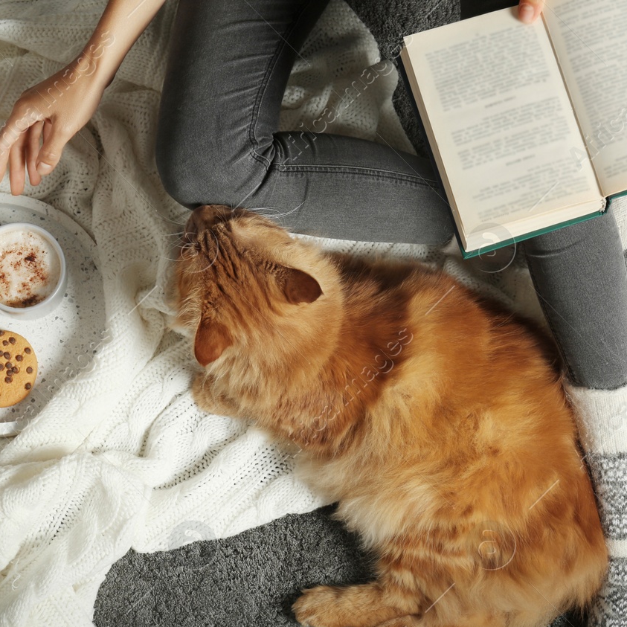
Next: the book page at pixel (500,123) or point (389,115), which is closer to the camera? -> It's the book page at pixel (500,123).
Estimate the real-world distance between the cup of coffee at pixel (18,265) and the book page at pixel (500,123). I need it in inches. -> Straight line: 18.4 inches.
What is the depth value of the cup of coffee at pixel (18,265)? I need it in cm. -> Roughly 81.9 centimetres.
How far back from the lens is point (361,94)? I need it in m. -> 0.879 metres from the camera.
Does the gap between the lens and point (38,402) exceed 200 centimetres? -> no
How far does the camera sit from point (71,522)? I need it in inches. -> Its depth is about 33.2 inches.
